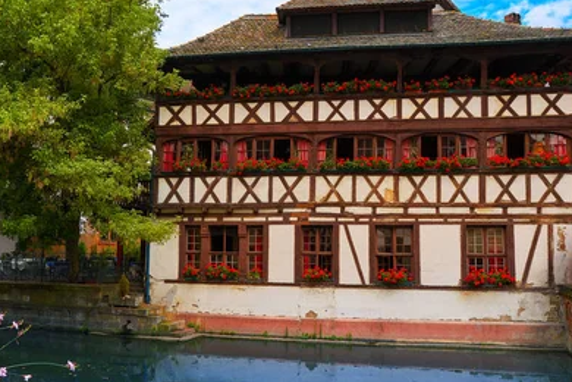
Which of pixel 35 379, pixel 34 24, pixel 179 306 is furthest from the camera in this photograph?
pixel 179 306

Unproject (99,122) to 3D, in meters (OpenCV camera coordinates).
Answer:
(-5.46, -1.99, 16.44)

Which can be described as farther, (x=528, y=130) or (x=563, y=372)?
(x=528, y=130)

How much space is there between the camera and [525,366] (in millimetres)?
14349

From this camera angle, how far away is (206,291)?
17674 mm

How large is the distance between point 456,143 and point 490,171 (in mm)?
1222

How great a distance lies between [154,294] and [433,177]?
30.2 feet

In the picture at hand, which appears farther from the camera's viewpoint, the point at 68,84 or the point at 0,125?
the point at 68,84

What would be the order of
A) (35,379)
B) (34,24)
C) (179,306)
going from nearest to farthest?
(35,379)
(34,24)
(179,306)

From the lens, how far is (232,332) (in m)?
17.3

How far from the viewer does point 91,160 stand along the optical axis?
1475 cm

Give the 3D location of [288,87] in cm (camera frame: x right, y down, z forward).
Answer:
(5, -335, 1874)

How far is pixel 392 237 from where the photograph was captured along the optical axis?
1718 cm

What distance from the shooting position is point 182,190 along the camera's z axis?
1793cm

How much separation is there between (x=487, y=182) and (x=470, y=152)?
3.35ft

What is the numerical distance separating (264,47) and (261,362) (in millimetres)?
9226

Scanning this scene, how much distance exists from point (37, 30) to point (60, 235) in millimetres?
6175

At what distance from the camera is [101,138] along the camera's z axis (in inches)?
627

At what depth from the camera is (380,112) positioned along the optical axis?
17.4m

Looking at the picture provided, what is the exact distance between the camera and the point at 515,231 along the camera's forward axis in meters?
16.8

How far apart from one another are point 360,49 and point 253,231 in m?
6.24

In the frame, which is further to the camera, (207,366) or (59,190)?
(59,190)

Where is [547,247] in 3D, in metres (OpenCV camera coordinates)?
(7.22, 1.57, 16.67)
